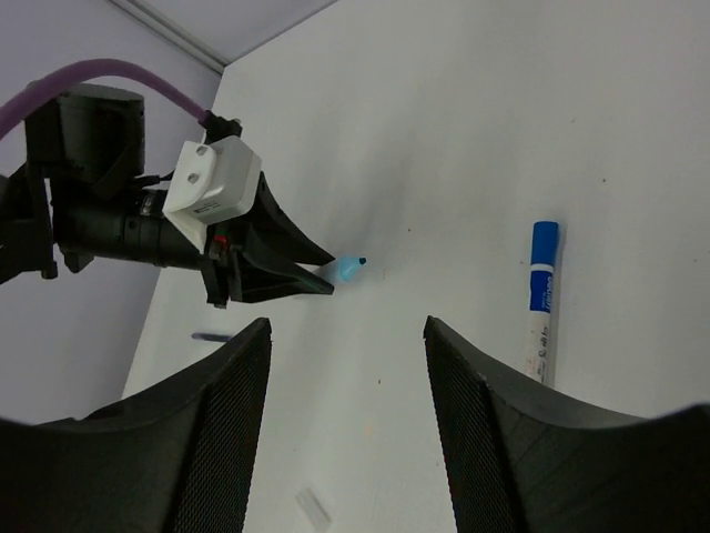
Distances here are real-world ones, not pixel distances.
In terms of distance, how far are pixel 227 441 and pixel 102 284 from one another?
78.0 cm

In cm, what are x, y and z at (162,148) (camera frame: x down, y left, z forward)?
(-22.8, 36.5, 82.6)

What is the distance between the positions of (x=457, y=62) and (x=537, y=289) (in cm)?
25.2

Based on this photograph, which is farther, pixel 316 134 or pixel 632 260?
pixel 316 134

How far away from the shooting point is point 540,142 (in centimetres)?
33.1

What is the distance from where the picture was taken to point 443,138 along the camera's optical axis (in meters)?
0.401

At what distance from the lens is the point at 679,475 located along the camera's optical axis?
0.129ft

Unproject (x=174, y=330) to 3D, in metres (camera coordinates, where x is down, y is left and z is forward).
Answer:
(0.096, 0.273, 0.663)

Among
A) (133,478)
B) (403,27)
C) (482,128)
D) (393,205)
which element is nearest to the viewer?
(133,478)

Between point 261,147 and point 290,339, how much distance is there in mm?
319

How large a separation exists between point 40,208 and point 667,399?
0.388 m

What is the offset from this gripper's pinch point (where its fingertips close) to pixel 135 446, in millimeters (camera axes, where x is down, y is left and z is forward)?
(3, 27, -92)

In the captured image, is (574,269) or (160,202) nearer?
(574,269)

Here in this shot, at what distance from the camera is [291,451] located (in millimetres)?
418

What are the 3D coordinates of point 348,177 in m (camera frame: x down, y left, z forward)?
(-0.100, 0.005, 0.481)

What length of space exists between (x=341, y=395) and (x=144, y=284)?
568 millimetres

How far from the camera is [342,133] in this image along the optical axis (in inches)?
20.22

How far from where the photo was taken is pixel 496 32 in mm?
395

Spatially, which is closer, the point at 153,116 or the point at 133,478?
the point at 133,478

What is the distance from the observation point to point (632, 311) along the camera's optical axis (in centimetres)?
25.6

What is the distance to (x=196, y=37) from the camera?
0.817m

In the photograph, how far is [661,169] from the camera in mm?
268

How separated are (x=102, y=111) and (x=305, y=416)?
0.999 feet

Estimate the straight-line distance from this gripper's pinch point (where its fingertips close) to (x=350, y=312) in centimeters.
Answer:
27.0

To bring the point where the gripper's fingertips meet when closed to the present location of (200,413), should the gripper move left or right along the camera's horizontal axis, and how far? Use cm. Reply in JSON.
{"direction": "left", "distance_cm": 2.6}

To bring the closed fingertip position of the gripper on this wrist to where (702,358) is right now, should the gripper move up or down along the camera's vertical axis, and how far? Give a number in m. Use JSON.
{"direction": "down", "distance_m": 0.027}

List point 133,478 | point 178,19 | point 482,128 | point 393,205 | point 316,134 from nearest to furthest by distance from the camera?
point 133,478 < point 482,128 < point 393,205 < point 316,134 < point 178,19
